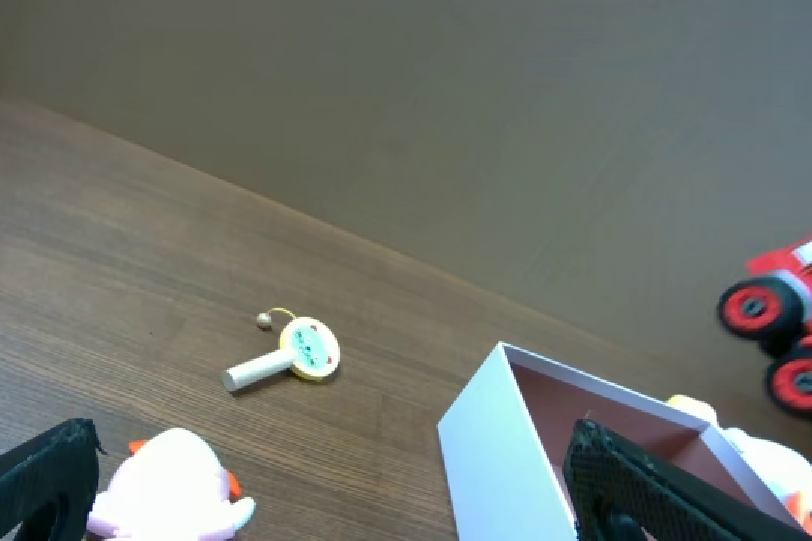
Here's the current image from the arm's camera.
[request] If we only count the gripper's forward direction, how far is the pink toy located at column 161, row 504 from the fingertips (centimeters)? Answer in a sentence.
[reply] The approach-axis offset between the TCP and the pink toy located at column 161, row 504 is 7.1cm.
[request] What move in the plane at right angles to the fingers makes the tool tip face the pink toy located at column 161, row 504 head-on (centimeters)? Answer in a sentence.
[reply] Aiming the tool tip at the pink toy located at column 161, row 504 without moving forward requires 7.3cm left and 10.7cm down.
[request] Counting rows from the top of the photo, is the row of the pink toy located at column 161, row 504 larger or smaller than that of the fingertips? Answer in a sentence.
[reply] The row number is larger for the pink toy located at column 161, row 504.
